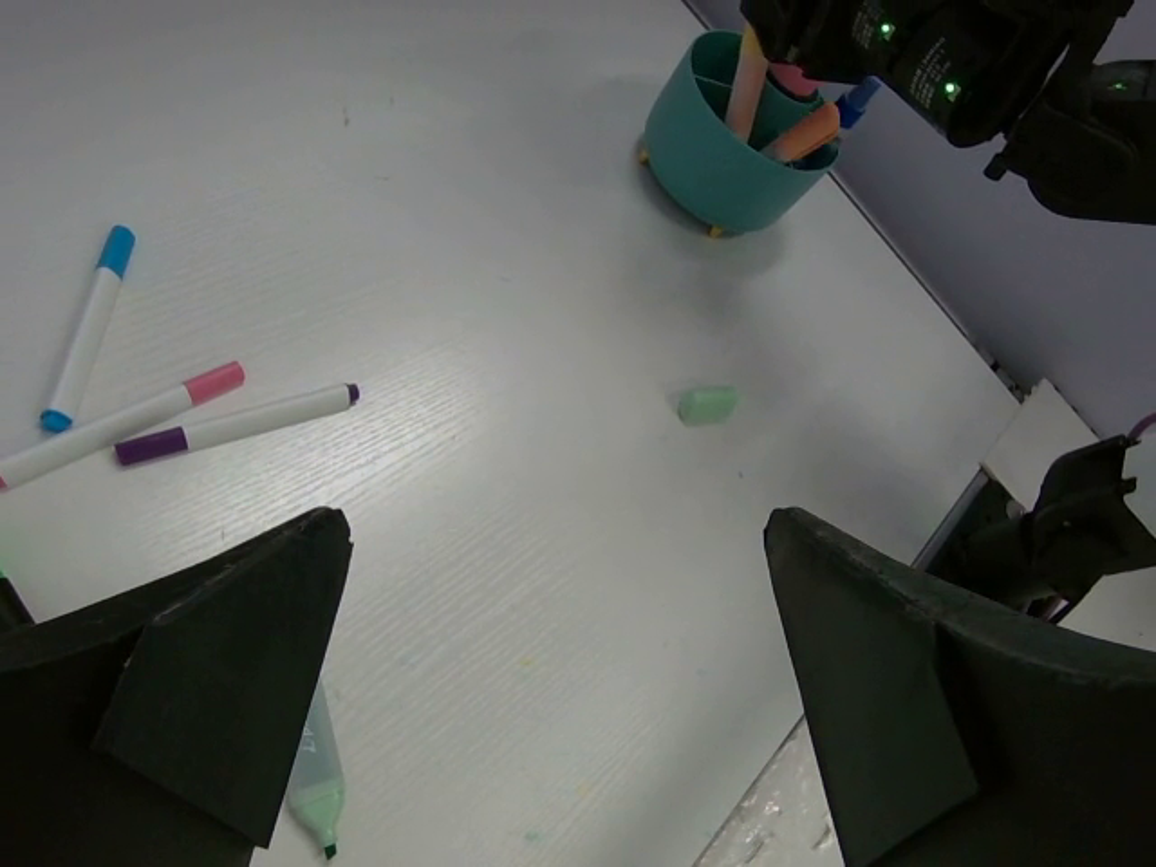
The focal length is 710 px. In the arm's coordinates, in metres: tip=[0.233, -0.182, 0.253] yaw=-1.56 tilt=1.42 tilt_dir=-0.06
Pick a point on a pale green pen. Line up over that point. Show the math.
Pale green pen: at (315, 795)
Where the gripper would land: (372, 700)
Gap right in the image: about -0.020 m
Gap up in the image: about -0.043 m
Image right, in the arm's axes = (cos(yaw), sin(yaw)) = (cos(-1.56), sin(-1.56)) = (0.011, -1.000)
Image up, in the arm's axes = (-sin(yaw), cos(yaw)) = (1.000, 0.011)
Move = gap right * image right + gap up * image up = -0.020 * (0.011, -1.000) + (-0.043) * (1.000, 0.011) = (-0.043, 0.020) m
Target = tip + move = (0.233, -0.182) + (-0.043, 0.020) = (0.190, -0.162) m
Distance to move = sqrt((-0.043)^2 + 0.020^2) = 0.047 m
Lined up before the move (within 0.02 m)? 0.047 >= 0.02, so no
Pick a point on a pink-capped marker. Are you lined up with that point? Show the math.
Pink-capped marker: at (105, 432)
Where the gripper would land: (372, 700)
Gap right in the image: about -0.145 m
Gap up in the image: about 0.112 m
Image right, in the arm's axes = (cos(yaw), sin(yaw)) = (cos(-1.56), sin(-1.56)) = (0.011, -1.000)
Image up, in the arm's axes = (-sin(yaw), cos(yaw)) = (1.000, 0.011)
Move = gap right * image right + gap up * image up = -0.145 * (0.011, -1.000) + 0.112 * (1.000, 0.011) = (0.110, 0.146) m
Target = tip + move = (0.233, -0.182) + (0.110, 0.146) = (0.343, -0.036) m
Distance to move = sqrt(0.110^2 + 0.146^2) = 0.183 m
Lined up (within 0.02 m)? 0.183 >= 0.02, so no
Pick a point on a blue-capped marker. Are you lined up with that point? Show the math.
Blue-capped marker: at (58, 416)
Where the gripper would land: (372, 700)
Gap right in the image: about -0.164 m
Gap up in the image: about 0.115 m
Image right, in the arm's axes = (cos(yaw), sin(yaw)) = (cos(-1.56), sin(-1.56)) = (0.011, -1.000)
Image up, in the arm's axes = (-sin(yaw), cos(yaw)) = (1.000, 0.011)
Move = gap right * image right + gap up * image up = -0.164 * (0.011, -1.000) + 0.115 * (1.000, 0.011) = (0.113, 0.165) m
Target = tip + move = (0.233, -0.182) + (0.113, 0.165) = (0.346, -0.017) m
Distance to move = sqrt(0.113^2 + 0.165^2) = 0.200 m
Lined up (within 0.02 m)? 0.200 >= 0.02, so no
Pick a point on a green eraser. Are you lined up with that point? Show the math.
Green eraser: at (712, 405)
Where the gripper would land: (372, 700)
Gap right in the image: about 0.205 m
Gap up in the image: about 0.211 m
Image right, in the arm's axes = (cos(yaw), sin(yaw)) = (cos(-1.56), sin(-1.56)) = (0.011, -1.000)
Image up, in the arm's axes = (-sin(yaw), cos(yaw)) = (1.000, 0.011)
Move = gap right * image right + gap up * image up = 0.205 * (0.011, -1.000) + 0.211 * (1.000, 0.011) = (0.213, -0.203) m
Target = tip + move = (0.233, -0.182) + (0.213, -0.203) = (0.446, -0.385) m
Distance to move = sqrt(0.213^2 + (-0.203)^2) = 0.294 m
Lined up (within 0.02 m)? 0.294 >= 0.02, so no
